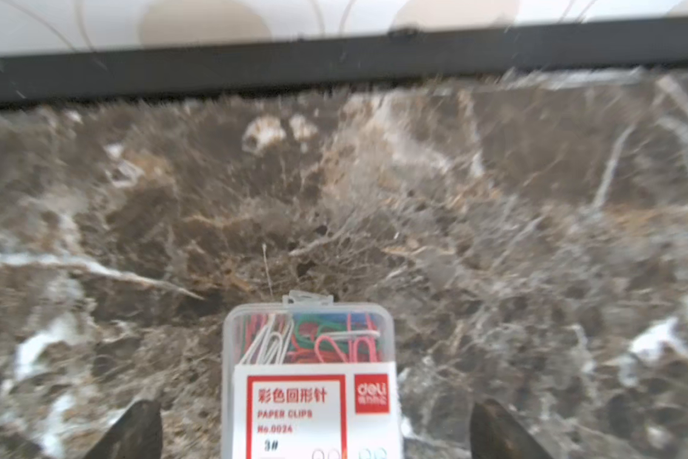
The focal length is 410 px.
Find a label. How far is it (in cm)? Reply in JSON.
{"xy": [317, 455], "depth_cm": 11.7}
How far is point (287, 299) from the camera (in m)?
0.15
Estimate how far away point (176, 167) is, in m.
0.15
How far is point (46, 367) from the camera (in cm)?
14.1
